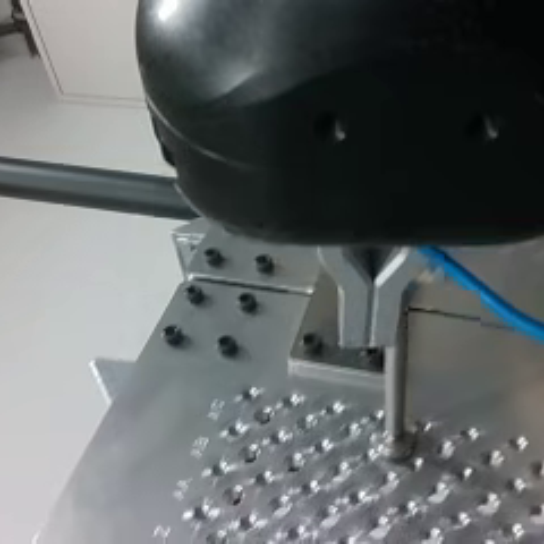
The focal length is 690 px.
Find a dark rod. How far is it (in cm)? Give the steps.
Pixel: (75, 187)
Edges: (10, 196), (14, 160)
Span in pixels = √((14 - 10)² + (196 - 160)²) = 36 px
True span ≈ 2.7 cm
Depth = focal length · true span / span in pixels = 690 · 2.7 / 36 = 51.8 cm
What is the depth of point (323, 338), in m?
0.337
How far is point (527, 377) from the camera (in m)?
0.318
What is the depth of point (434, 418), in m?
0.307
